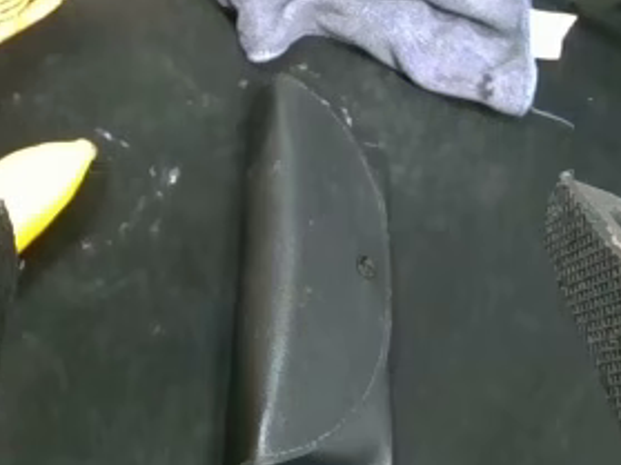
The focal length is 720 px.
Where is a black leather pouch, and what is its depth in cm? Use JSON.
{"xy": [308, 426], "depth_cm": 26.2}
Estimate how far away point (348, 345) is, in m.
0.282
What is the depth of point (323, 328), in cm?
28.0
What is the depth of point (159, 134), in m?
0.339
